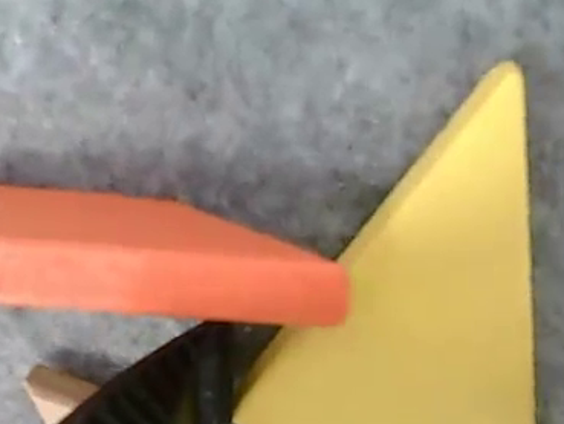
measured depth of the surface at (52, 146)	11.0 cm
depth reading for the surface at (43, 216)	9.0 cm
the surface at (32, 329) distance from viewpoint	12.0 cm
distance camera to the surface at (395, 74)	10.8 cm
